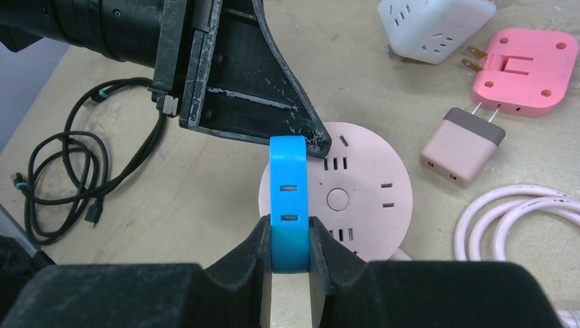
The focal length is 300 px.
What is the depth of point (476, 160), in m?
0.202
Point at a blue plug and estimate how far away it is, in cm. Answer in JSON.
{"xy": [287, 198], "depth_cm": 12.4}
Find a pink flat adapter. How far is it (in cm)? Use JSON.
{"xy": [523, 72], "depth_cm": 21.8}
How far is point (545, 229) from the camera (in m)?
0.197
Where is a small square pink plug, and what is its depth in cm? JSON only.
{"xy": [462, 145], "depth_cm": 20.8}
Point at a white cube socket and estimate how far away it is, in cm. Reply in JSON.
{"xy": [434, 20], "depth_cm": 20.8}
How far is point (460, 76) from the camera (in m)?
0.249
